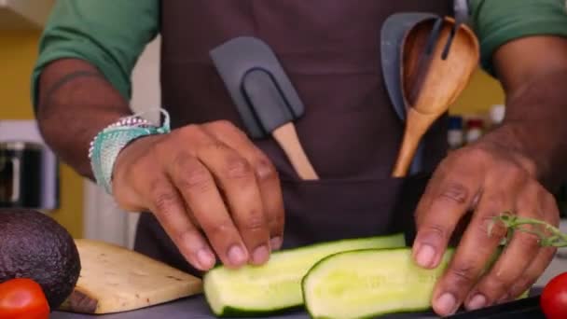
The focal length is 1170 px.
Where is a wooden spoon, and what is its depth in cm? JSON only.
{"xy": [432, 79], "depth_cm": 114.9}
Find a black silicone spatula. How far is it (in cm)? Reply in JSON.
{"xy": [394, 64], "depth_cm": 121.1}
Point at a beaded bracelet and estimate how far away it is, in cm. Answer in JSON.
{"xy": [117, 143], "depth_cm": 103.2}
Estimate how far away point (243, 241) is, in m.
0.926
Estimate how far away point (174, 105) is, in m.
1.278
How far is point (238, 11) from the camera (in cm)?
124.4
